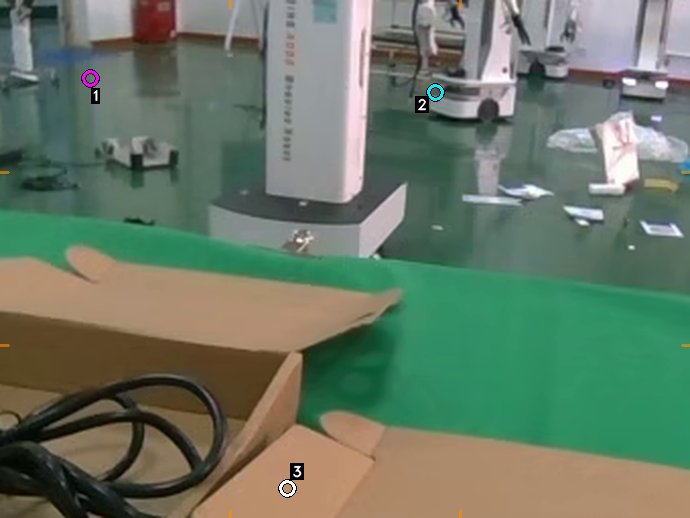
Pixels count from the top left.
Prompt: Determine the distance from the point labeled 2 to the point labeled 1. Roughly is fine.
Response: 9 ft.

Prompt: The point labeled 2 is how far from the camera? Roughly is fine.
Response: 18 ft.

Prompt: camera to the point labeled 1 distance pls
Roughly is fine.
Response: 21 ft.

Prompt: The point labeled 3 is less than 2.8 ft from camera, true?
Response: Yes.

